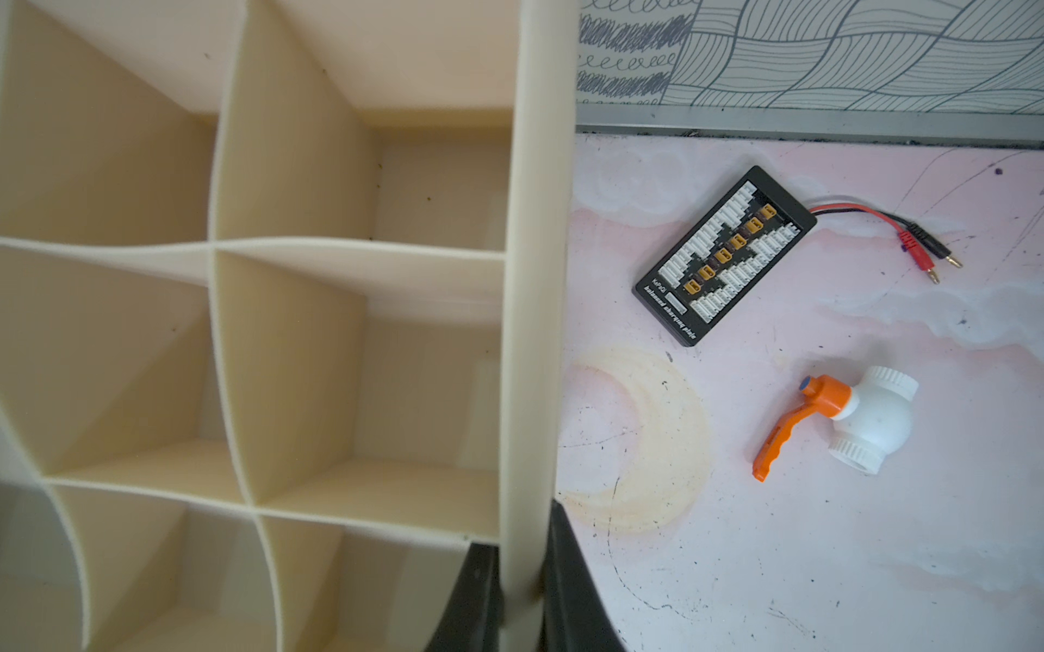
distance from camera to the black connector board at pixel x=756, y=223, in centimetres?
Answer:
roughly 31 cm
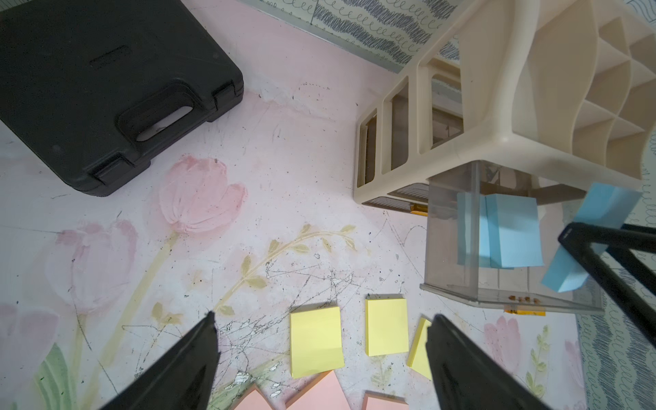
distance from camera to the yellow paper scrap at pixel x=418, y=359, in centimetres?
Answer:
roughly 38 cm
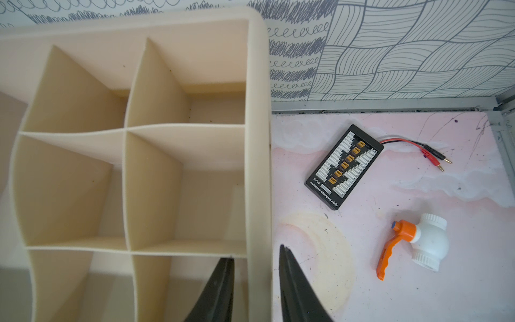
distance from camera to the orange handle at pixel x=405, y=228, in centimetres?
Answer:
roughly 28 cm
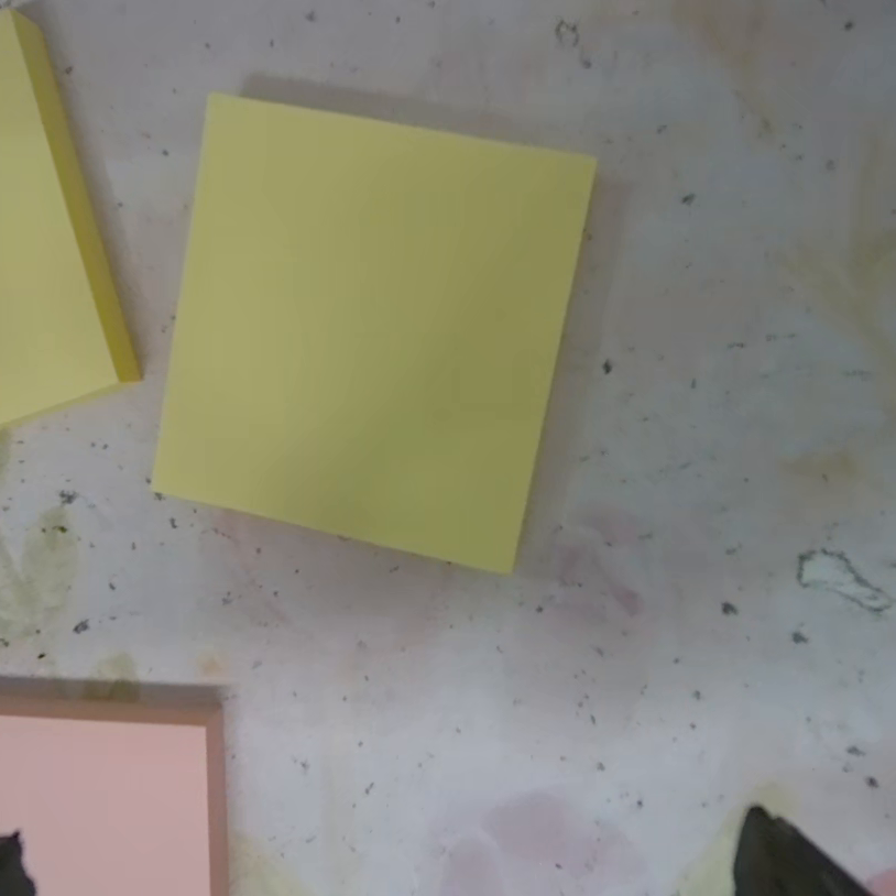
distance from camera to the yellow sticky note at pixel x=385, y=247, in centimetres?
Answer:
roughly 15 cm
